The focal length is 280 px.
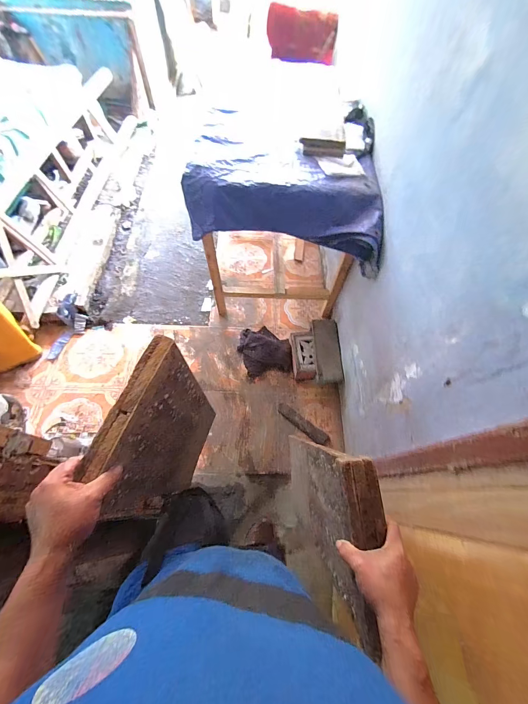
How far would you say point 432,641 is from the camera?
50.8 cm

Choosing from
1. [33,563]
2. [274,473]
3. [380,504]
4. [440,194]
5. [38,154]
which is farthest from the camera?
[38,154]

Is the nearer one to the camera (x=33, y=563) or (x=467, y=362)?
(x=33, y=563)

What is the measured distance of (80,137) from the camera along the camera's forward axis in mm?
2112

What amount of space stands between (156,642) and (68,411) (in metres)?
1.53

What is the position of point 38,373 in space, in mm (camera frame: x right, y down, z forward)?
(-1247, 117, 1564)

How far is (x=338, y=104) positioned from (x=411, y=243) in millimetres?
943

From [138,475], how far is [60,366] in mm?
1357

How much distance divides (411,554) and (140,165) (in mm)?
2896

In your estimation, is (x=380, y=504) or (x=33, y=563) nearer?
(x=33, y=563)

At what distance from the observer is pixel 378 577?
0.41 m

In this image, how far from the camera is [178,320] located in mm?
1772

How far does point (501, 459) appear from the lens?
469mm

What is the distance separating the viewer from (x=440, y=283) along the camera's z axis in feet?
2.30

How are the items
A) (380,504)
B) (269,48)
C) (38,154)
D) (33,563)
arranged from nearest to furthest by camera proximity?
(33,563)
(380,504)
(38,154)
(269,48)

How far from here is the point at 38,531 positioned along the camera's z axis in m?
0.35

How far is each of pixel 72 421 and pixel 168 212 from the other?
166.4 centimetres

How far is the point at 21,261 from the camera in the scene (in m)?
1.64

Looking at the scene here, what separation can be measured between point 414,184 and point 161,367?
2.807 ft

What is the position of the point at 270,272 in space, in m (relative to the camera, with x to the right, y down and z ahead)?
(0.042, -0.529, 1.873)

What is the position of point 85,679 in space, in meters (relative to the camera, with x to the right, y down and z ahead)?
(-0.116, 0.212, 0.183)

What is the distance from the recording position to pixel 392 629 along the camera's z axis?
1.244 ft

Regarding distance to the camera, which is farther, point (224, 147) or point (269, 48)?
point (269, 48)
